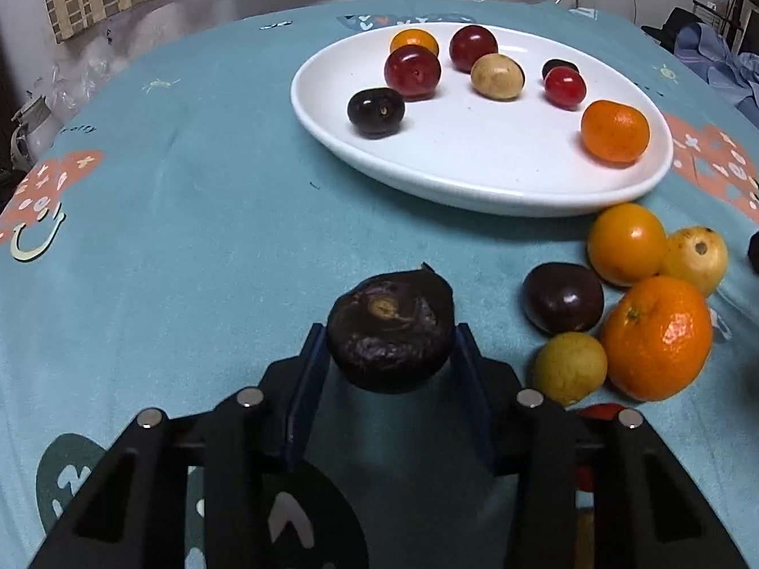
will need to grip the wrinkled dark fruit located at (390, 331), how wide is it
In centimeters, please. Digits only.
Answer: 4.2
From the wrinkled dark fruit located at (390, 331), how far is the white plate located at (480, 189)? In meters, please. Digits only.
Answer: 0.063
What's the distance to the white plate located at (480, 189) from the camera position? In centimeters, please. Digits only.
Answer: 12.8
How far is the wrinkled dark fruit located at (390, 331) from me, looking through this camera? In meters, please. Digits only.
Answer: 0.105
